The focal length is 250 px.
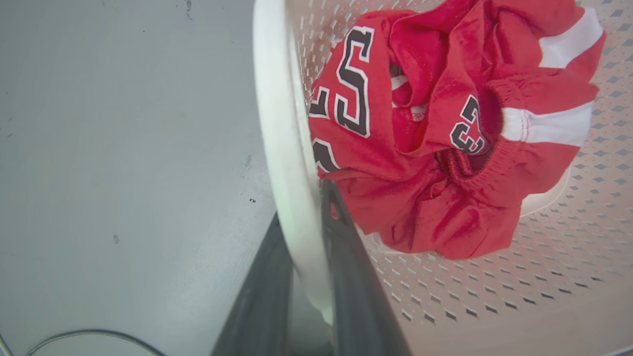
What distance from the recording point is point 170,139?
425 mm

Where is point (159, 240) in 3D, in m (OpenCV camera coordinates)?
(-0.260, 0.103, 0.412)

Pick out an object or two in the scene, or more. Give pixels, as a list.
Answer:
- white side handle (278, 123)

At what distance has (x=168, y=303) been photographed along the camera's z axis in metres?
0.366

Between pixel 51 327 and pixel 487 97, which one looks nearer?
pixel 487 97

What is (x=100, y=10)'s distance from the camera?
1.375ft

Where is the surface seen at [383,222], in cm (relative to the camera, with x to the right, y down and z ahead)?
(6.1, 4.1, 23.2)

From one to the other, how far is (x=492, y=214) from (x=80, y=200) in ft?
1.969

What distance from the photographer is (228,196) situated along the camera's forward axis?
1.184ft

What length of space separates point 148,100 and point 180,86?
0.059 m

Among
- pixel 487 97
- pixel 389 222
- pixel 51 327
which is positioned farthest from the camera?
pixel 51 327

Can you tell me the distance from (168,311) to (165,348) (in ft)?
0.163

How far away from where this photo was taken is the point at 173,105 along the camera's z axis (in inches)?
16.81

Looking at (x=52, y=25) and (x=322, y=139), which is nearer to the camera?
(x=322, y=139)

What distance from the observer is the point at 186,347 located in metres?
0.346

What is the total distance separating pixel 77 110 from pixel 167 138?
0.552ft

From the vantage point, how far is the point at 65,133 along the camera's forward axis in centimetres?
41.5

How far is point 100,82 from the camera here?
420 millimetres
